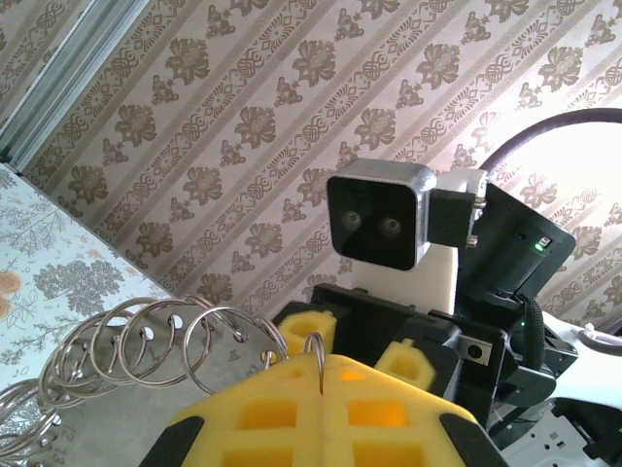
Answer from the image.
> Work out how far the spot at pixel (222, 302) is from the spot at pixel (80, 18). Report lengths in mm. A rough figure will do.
497 mm
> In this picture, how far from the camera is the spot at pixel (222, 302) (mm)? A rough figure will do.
718 mm
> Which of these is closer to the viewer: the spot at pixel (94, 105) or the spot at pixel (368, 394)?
The spot at pixel (368, 394)
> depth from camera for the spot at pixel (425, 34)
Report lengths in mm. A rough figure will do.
575 mm
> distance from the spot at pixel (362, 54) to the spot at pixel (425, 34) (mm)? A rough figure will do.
100 mm
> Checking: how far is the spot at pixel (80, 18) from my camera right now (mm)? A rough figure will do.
530 mm
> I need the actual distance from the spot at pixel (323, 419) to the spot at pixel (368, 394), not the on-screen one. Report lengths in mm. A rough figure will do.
12 mm
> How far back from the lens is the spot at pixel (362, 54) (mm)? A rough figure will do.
583 mm
